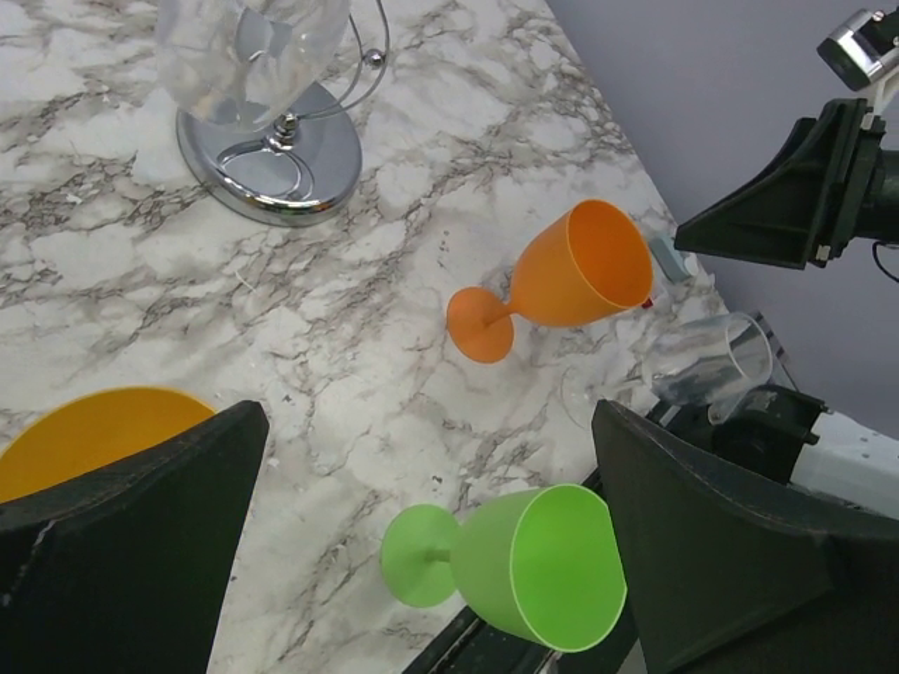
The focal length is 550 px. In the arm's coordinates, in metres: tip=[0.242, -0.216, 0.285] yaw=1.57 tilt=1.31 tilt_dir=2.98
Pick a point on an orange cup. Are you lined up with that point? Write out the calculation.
Orange cup: at (572, 291)
Going straight down, the gripper lands at: (230, 505)
Gap right in the picture ~ 0.172 m
Gap up in the picture ~ 0.136 m
Picture right, in the arm's axes = (cos(yaw), sin(yaw)) = (cos(1.57), sin(1.57)) = (0.001, 1.000)
Picture up, in the arm's axes = (-sin(yaw), cos(yaw)) = (-1.000, 0.001)
Move = gap right * picture right + gap up * picture up = 0.172 * (0.001, 1.000) + 0.136 * (-1.000, 0.001) = (-0.136, 0.172) m
Goal = tip + move = (0.242, -0.216) + (-0.136, 0.172) = (0.106, -0.044) m
Length of the move = sqrt((-0.136)**2 + 0.172**2) = 0.219 m
Lined up (within 0.02 m)? 0.219 >= 0.02, so no
